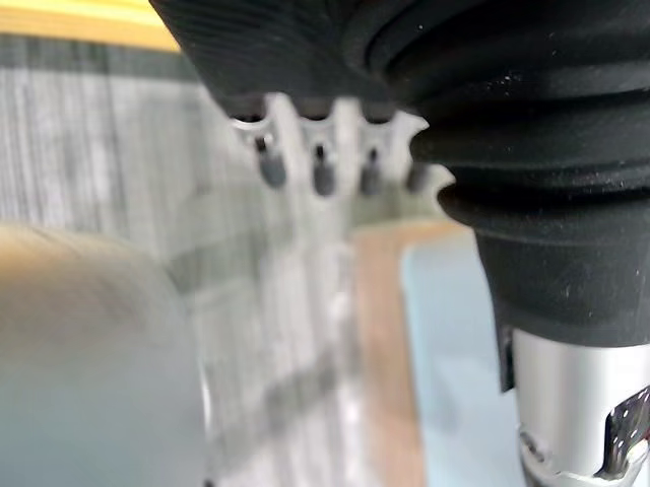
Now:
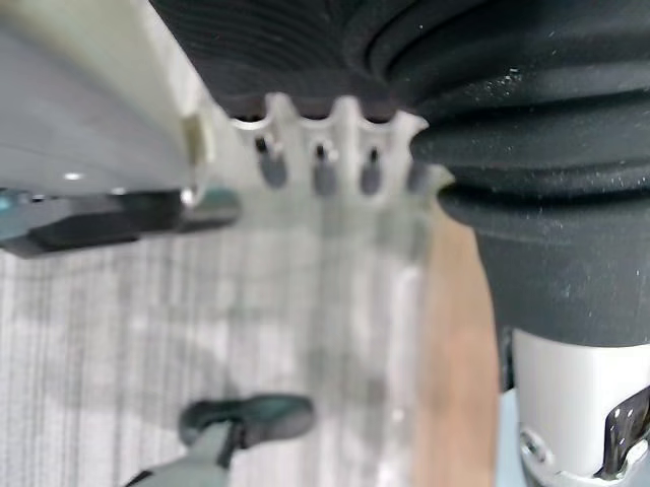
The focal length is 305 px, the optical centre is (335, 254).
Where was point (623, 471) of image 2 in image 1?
on the gripper
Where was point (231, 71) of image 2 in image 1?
on the gripper
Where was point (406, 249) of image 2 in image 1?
[335, 284]
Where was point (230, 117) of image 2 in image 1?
on the gripper
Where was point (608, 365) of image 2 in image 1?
on the gripper
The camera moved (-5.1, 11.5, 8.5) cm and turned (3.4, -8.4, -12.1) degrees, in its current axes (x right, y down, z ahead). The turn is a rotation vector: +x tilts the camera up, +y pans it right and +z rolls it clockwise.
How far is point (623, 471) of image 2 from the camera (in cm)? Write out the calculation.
Match in image 1: it moves with the camera, so can't triangulate
Depth by eye: about 8.5 cm
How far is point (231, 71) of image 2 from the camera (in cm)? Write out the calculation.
Match in image 1: it moves with the camera, so can't triangulate
Depth by eye: about 8.5 cm
